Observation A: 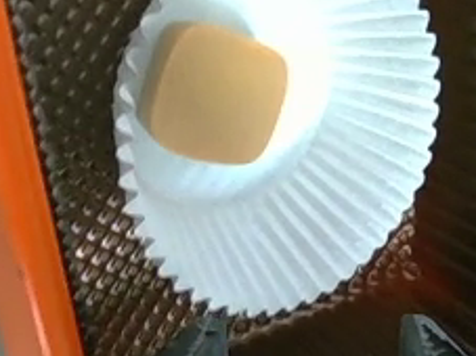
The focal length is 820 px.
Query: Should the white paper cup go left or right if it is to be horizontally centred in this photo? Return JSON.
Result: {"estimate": "left"}
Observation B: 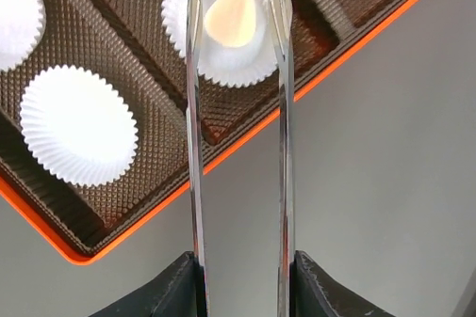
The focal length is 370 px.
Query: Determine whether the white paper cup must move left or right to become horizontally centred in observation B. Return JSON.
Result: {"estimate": "right"}
